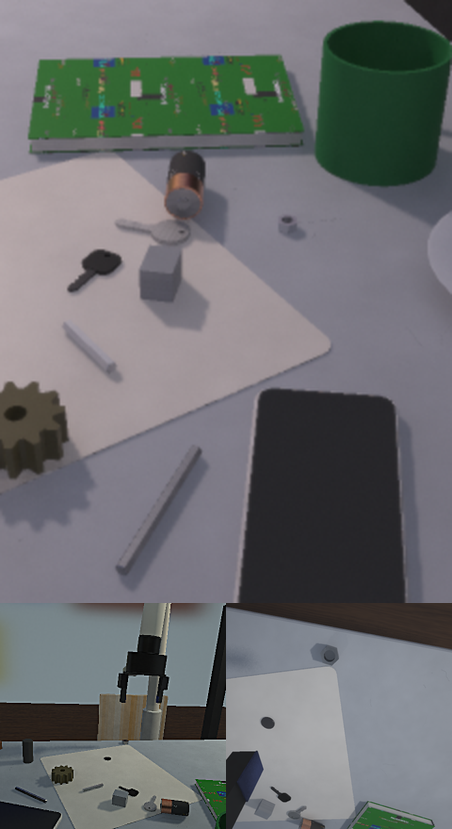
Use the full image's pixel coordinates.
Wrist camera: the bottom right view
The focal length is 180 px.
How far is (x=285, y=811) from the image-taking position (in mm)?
361

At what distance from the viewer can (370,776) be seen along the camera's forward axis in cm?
30.3

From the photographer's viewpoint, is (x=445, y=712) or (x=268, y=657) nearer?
(x=268, y=657)

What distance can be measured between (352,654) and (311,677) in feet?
0.191

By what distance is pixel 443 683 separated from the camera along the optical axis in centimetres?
21.9

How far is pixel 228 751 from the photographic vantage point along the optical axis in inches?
11.29

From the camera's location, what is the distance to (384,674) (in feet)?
0.710

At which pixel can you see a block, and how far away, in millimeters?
[264, 809], 331 millimeters

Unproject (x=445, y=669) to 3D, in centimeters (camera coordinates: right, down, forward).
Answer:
(12.6, -5.5, 21.1)

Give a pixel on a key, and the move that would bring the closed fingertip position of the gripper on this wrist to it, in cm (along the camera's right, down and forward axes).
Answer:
(282, 796), offset (-12.0, 12.9, 23.7)

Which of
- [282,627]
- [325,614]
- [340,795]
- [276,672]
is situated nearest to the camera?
[282,627]

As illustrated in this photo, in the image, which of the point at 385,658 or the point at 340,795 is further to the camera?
the point at 340,795

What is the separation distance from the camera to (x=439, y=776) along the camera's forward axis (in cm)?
29.6

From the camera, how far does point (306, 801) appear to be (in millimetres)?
342

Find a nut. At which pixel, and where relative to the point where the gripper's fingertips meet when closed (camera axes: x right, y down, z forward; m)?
[327, 660], offset (-0.025, -0.088, 0.108)

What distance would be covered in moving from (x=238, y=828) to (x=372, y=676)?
1.490 feet

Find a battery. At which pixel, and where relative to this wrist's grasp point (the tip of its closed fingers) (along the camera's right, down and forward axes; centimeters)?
(310, 825), offset (-7.0, 19.8, 25.9)

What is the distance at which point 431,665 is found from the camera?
0.209 metres

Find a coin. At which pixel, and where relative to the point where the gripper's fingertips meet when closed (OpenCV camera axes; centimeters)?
[267,722], offset (-11.6, -1.3, 15.8)

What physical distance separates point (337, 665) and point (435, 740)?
180 mm

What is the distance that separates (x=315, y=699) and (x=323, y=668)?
43 mm

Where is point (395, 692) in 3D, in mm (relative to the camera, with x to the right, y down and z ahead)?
(73, -30, 227)
